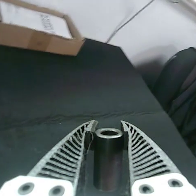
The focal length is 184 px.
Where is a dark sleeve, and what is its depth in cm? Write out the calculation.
Location: (108, 163)
Endpoints: (94, 158), (122, 160)
Size in pixels = sqrt((122 - 94)^2 + (160 - 158)^2) = 28 px
Physical size: about 1.8 cm
Depth = focal length * physical size / size in pixels = 184 * 1.8 / 28 = 11.8 cm
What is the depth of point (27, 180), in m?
0.076
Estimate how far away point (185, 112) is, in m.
0.946
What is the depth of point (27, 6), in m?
0.424
